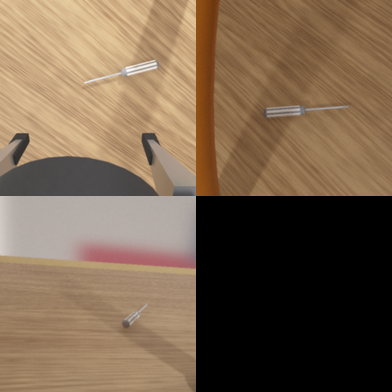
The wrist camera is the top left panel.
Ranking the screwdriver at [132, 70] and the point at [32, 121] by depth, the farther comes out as the point at [32, 121].
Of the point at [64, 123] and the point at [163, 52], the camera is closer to the point at [163, 52].
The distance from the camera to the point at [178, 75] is 0.409 meters.
